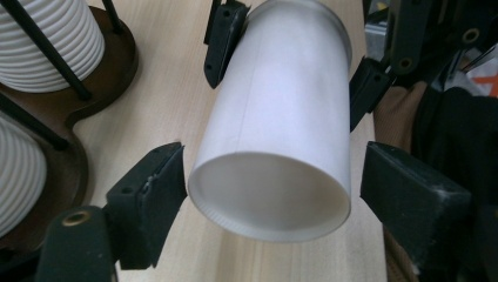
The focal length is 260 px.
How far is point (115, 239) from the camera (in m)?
0.07
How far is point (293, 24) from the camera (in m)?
0.11
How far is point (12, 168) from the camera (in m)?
0.13
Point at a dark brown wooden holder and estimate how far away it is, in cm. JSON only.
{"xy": [58, 108], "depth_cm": 17.0}
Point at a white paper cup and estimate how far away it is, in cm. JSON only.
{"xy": [268, 180], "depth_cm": 7.7}
